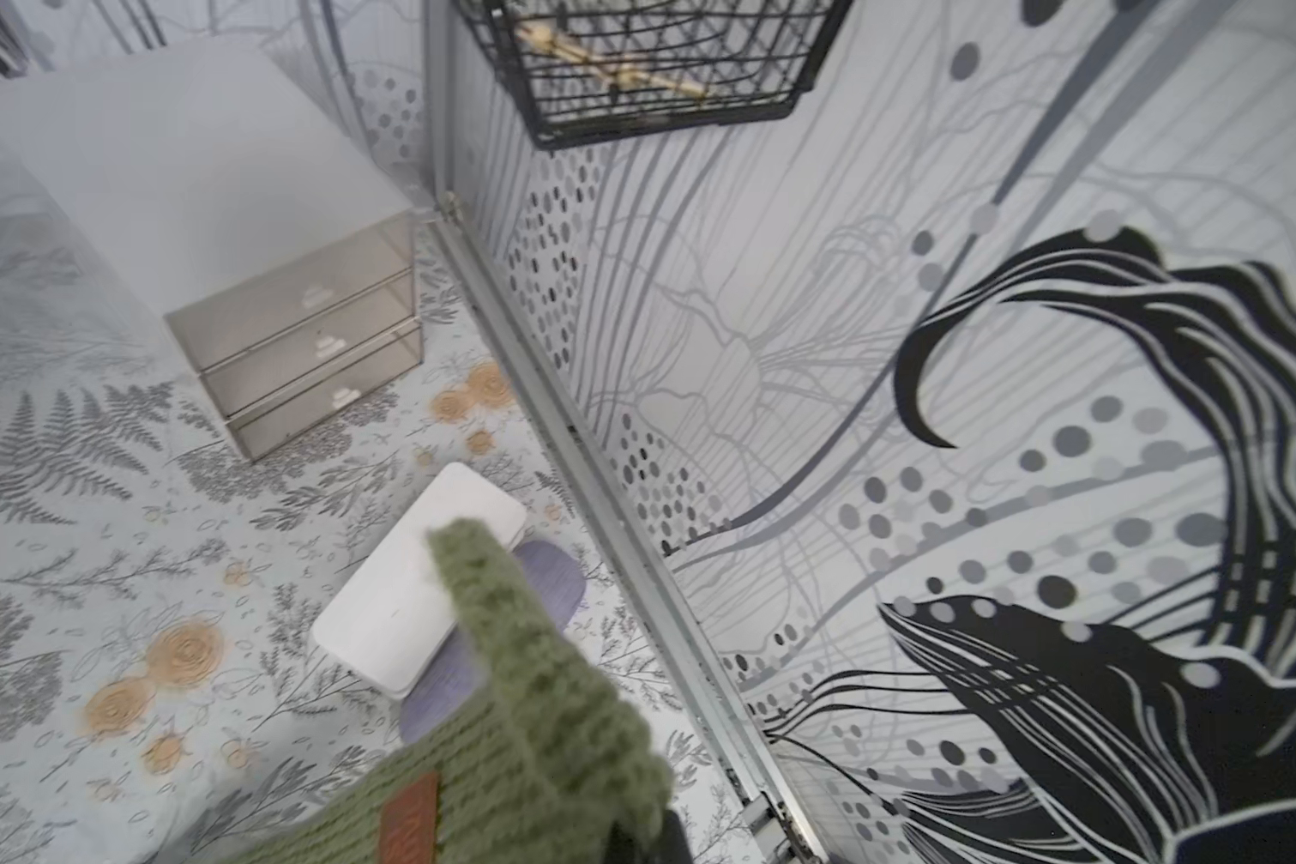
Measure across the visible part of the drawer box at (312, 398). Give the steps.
Real size ≈ 14.7 cm
Edges: (238, 442), (420, 335)
Size in the image = √((420 − 238)² + (442 − 335)²) = 211 px
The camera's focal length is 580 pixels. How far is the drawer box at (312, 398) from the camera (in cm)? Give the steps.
Depth = focal length × real size / size in the image = 580 × 14.7 / 211 = 40.4 cm
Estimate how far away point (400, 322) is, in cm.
43.2
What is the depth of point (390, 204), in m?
0.362
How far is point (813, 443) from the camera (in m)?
0.342
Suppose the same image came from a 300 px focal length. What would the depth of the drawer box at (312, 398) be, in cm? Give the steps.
Depth = focal length × real size / size in the image = 300 × 14.7 / 211 = 20.9 cm
